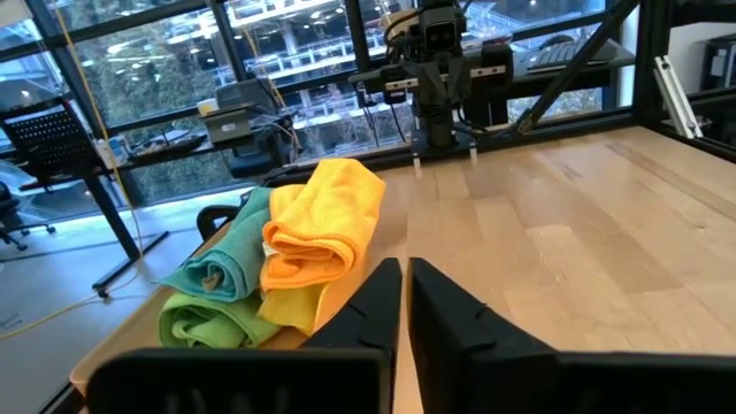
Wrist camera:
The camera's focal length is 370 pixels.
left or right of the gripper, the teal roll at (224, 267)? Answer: Left.
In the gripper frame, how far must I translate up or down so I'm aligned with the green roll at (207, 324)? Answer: Down by 6.3 inches.
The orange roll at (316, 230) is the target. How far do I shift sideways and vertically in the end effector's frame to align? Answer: Left by 2.2 inches / down by 2.6 inches.
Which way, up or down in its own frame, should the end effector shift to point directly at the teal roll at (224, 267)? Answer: Down.
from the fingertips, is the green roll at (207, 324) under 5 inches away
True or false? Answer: False.
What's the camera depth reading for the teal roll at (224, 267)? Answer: 12.8 inches.
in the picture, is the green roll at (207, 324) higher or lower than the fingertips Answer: Lower.
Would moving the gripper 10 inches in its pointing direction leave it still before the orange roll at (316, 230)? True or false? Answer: False.
